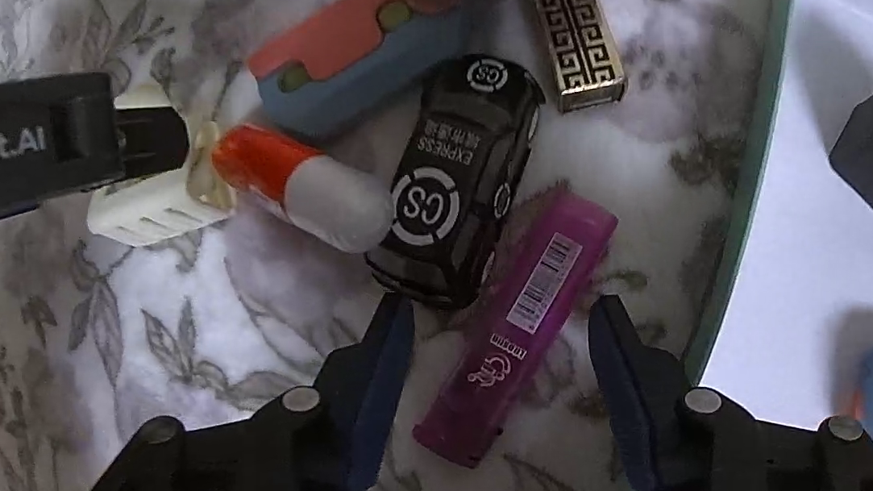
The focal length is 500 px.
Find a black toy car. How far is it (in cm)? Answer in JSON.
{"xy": [467, 151], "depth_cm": 12.2}
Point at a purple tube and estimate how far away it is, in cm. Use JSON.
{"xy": [561, 249], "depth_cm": 12.8}
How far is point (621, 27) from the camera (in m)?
0.155
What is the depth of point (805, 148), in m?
0.134
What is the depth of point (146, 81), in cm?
17.7
